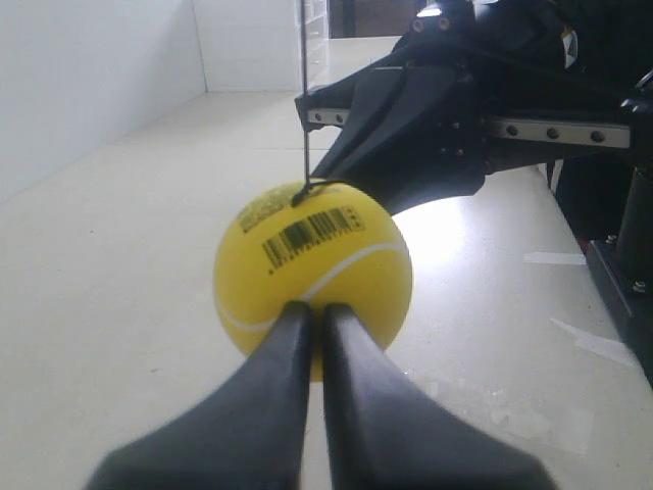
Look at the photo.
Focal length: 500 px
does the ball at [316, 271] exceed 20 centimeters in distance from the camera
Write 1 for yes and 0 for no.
0

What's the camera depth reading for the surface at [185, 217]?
59.7 centimeters.

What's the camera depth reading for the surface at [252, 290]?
12.9 centimeters.

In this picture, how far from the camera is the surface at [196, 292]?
45.9 centimeters.

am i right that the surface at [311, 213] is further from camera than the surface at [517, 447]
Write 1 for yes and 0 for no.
0

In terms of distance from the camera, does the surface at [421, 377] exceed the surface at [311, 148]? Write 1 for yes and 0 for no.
0

